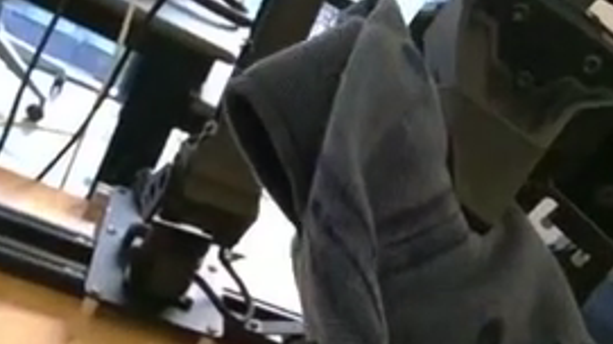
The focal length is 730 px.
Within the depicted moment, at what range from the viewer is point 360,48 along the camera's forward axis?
13.3cm

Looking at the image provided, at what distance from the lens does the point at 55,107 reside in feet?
9.542

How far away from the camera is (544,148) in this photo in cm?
19.6

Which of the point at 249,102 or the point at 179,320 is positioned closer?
the point at 249,102

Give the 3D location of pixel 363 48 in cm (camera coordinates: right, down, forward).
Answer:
(1.0, -2.2, 13.3)

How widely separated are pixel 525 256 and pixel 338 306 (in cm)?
6.4

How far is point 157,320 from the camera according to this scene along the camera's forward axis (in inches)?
25.40

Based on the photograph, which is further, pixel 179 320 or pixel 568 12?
pixel 179 320

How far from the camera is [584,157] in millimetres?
257

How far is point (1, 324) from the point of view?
1.864 ft

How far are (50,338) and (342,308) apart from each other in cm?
52.7

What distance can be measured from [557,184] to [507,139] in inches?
3.18

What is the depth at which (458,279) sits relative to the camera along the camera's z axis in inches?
5.60

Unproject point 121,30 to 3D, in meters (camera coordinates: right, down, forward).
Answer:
(-0.237, -0.180, 0.983)

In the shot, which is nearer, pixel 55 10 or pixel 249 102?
pixel 249 102

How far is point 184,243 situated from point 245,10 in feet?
1.989

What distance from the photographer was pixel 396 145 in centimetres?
13.4
